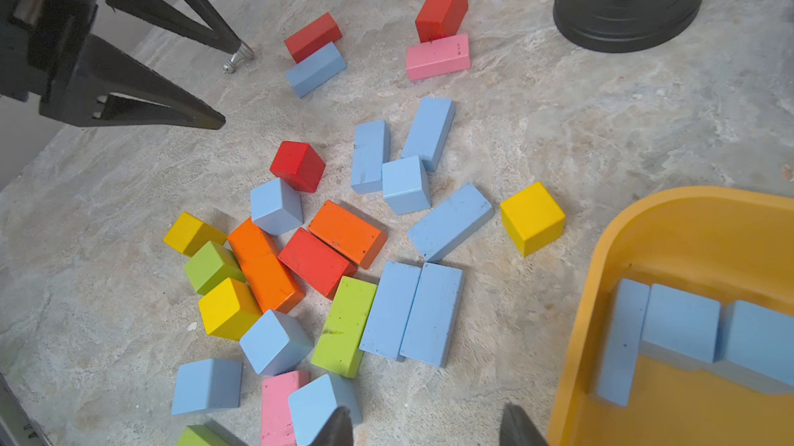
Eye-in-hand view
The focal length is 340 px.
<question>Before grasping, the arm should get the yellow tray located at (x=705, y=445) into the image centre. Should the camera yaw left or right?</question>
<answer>right</answer>
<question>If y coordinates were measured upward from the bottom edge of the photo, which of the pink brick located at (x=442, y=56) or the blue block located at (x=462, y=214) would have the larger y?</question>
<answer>the pink brick</answer>
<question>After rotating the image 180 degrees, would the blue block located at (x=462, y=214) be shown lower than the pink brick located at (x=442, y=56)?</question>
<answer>no</answer>
